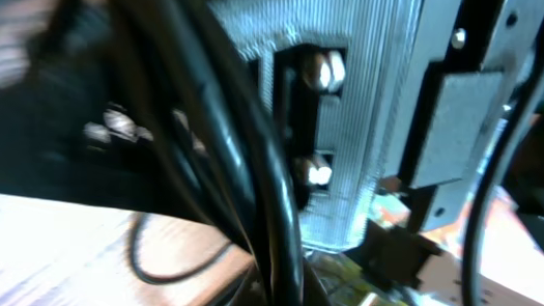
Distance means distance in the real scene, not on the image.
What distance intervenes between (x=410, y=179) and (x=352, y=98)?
0.080ft

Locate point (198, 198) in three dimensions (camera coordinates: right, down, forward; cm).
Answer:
(-1.5, 0.9, 6.8)

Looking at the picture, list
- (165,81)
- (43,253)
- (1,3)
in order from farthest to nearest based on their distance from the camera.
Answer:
(43,253) → (1,3) → (165,81)

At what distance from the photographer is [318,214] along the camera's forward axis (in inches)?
2.89

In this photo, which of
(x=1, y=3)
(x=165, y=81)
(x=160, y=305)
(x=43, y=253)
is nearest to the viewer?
(x=165, y=81)

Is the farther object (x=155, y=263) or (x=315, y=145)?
(x=155, y=263)

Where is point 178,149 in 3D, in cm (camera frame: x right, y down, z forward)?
(-1.8, -0.1, 6.5)

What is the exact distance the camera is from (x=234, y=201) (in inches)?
2.53

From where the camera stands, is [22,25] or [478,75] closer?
[478,75]

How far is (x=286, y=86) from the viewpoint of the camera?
65 millimetres

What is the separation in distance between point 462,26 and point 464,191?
3.9 cm

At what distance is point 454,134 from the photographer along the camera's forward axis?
6.9 centimetres

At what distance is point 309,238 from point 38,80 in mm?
59

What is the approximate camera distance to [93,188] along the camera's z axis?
0.213ft

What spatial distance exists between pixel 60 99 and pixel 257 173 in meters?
0.035

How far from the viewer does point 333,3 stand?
5.3 cm

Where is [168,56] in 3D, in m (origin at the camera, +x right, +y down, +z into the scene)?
(-0.016, -0.015, 0.052)

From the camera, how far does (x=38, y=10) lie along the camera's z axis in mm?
147

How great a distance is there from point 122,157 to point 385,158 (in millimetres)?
52

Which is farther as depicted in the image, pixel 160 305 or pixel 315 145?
pixel 160 305

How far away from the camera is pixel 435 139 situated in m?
0.068

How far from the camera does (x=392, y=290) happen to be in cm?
38.0

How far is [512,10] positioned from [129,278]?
0.292 meters
